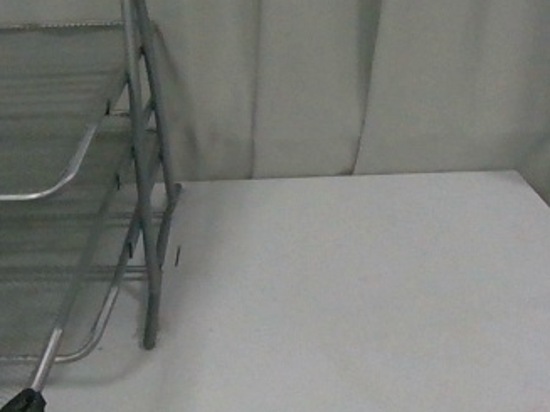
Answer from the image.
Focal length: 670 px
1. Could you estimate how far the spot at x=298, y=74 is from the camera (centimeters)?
That's 70.1 cm.
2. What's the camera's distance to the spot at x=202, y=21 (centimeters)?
66.6 cm.
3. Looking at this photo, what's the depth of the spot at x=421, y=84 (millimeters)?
Its depth is about 716 mm.
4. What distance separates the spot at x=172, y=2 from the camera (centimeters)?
Depth: 65.4 cm.
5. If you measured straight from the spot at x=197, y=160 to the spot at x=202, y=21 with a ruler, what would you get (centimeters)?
That's roughly 15.6 cm.
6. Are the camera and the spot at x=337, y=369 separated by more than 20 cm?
yes
